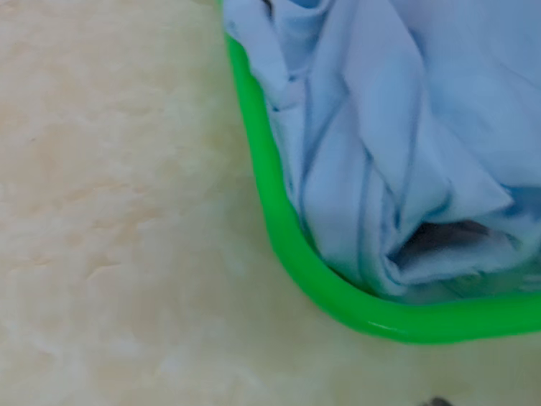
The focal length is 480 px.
i need the depth for the surface at (103,64)
A) 59 cm
B) 40 cm

B)

Check whether the distance from the camera to the crumpled blue shirt at (422,80) is below 10 cm.
A) Yes
B) No

B)

The crumpled blue shirt at (422,80) to the surface at (427,265), how far?
A) 16 cm
B) 5 cm
C) 9 cm
D) 3 cm

C)

